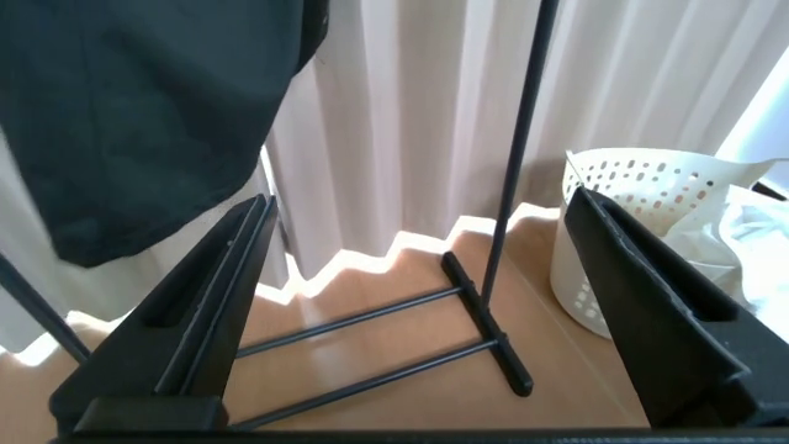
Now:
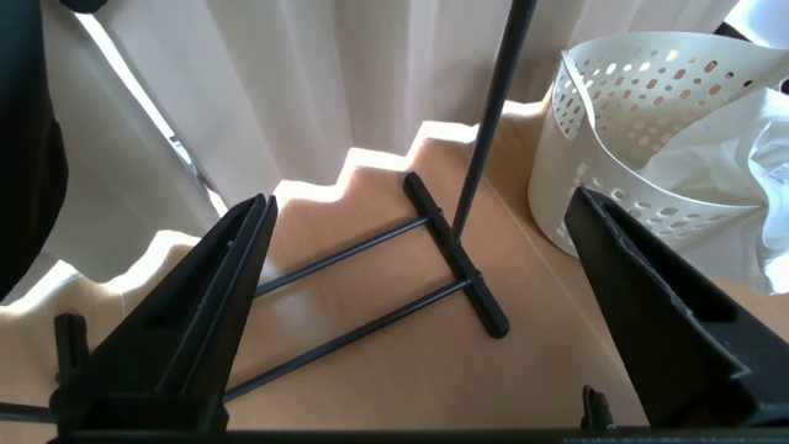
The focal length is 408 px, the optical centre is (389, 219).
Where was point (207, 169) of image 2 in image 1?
[293, 222]
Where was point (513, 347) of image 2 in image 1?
[538, 405]
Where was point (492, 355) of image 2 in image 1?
[518, 412]
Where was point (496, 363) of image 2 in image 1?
[519, 417]
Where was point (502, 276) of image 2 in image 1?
[526, 343]
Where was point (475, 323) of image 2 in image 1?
[500, 381]
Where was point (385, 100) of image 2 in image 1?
[431, 188]
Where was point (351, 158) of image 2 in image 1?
[400, 239]
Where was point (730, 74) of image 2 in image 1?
[710, 182]
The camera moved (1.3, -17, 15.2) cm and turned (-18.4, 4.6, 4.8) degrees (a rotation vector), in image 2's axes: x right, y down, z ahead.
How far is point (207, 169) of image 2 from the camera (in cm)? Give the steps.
Same point in image 1: (293, 222)
Lens distortion: small
Corrected for the turn = (293, 222) rotated by (18.4, -4.6, -4.8) degrees = (247, 96)
Shift in y = 96 - 169 = -73 px
Pixels from centre = 96 - 219 = -123 px
Depth = (focal length × move down - pixels from centre × move ahead) / shift = (408 × (-17) - (-123) × 15.2) / (-73) = (-6936 - (-1869.6)) / (-73) = -5066.4 / (-73) = 69.4 cm
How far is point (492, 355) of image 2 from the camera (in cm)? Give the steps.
Same point in image 1: (518, 412)
Lens distortion: small
Corrected for the turn = (518, 412) rotated by (18.4, -4.6, -4.8) degrees = (482, 258)
Shift in y = 258 - 355 = -97 px
Pixels from centre = 258 - 219 = 39 px
Depth = (focal length × move down - pixels from centre × move ahead) / shift = (408 × (-17) - 39 × 15.2) / (-97) = (-6936 - 592.8) / (-97) = -7528.8 / (-97) = 77.6 cm
